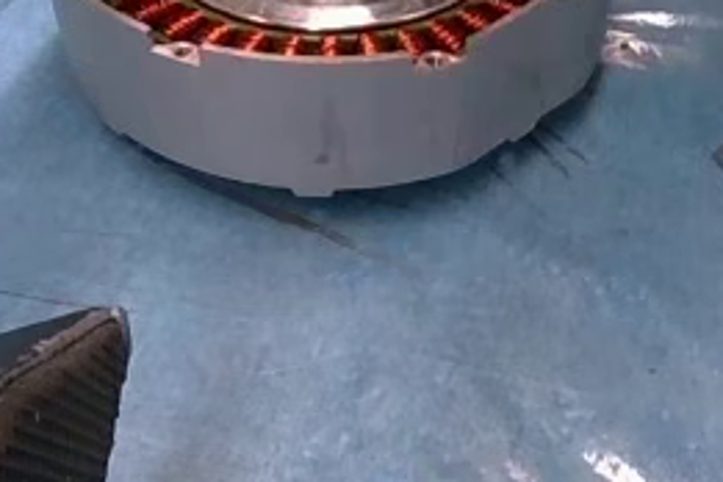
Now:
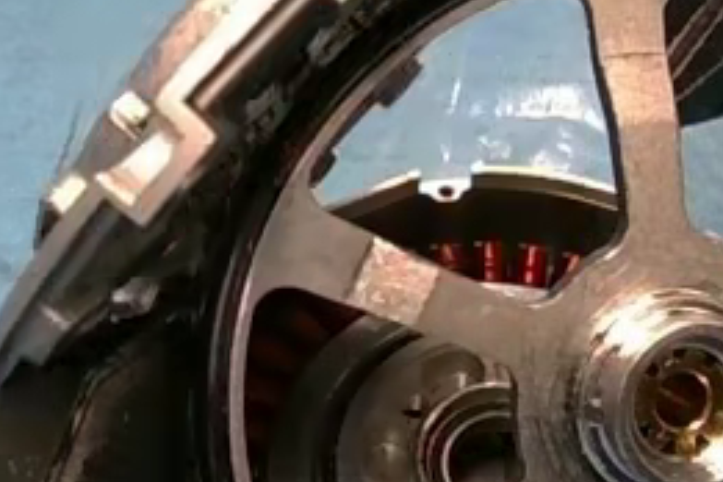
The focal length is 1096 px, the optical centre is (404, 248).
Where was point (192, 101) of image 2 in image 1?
moved
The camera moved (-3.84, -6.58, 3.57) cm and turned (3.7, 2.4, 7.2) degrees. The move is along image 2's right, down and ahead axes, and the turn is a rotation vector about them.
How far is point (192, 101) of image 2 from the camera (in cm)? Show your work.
Match in image 1: it moved, so can't triangulate
Depth ≈ 7.9 cm
